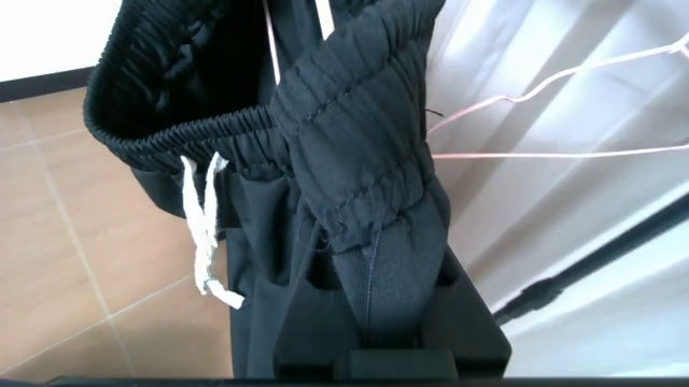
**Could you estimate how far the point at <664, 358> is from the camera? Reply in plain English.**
The camera is separated from the point at <664, 358> by 24.4 inches.

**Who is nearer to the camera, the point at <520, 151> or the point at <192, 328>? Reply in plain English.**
In the depth comparison of the point at <520, 151> and the point at <192, 328>, the closer one is the point at <520, 151>.

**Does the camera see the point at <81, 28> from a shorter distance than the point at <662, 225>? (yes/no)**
No

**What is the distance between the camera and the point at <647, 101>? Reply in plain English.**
The scene depth at the point at <647, 101> is 18.6 inches.

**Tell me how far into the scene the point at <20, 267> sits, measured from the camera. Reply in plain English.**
The picture puts the point at <20, 267> at a depth of 40.8 inches.

